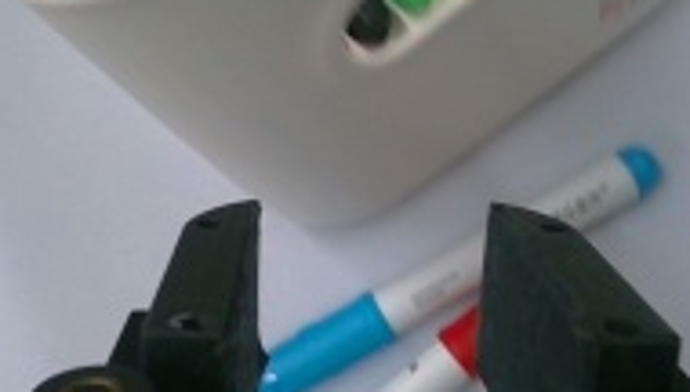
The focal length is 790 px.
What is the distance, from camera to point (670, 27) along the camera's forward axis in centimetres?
25.5

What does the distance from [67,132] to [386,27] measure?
134 millimetres

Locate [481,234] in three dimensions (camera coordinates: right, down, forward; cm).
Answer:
(4.2, 1.2, 24.8)

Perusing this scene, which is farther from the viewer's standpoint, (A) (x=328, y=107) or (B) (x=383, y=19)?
(B) (x=383, y=19)

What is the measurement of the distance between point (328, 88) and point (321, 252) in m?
0.095

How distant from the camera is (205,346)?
72 millimetres

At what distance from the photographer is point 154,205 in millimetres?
284

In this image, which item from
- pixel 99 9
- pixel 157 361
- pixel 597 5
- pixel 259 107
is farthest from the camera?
pixel 597 5

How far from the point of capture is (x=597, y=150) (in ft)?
0.811

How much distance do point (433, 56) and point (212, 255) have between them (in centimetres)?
11.4

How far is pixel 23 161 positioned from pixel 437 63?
190mm

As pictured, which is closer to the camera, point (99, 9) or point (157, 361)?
point (157, 361)

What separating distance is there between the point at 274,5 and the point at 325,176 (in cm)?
8.0

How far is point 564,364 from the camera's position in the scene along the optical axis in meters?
0.078

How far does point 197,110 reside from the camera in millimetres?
169

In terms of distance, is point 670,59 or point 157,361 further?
point 670,59

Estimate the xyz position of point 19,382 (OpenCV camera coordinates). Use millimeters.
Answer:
(-116, 67, 274)

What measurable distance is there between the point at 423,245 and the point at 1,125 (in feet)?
0.605

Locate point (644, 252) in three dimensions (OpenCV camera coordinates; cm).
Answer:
(8.6, 1.6, 23.3)

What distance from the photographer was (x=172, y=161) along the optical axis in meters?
0.289

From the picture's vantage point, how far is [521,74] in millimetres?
228

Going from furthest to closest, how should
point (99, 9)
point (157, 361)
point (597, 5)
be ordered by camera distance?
point (597, 5)
point (99, 9)
point (157, 361)

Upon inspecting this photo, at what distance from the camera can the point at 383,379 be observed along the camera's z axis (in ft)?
0.784
